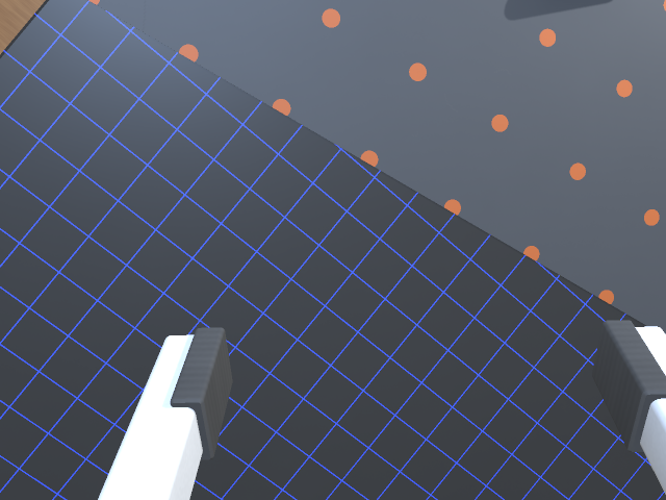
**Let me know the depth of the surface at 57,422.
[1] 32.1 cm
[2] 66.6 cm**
[1] 32.1 cm

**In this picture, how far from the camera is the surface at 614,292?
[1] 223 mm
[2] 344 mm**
[2] 344 mm

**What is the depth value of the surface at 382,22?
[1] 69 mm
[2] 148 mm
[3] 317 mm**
[3] 317 mm

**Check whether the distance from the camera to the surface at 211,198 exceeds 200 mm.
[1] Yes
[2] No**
[1] Yes

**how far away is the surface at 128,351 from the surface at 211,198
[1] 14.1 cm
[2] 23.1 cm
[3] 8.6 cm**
[3] 8.6 cm

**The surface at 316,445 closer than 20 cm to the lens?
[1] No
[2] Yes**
[1] No

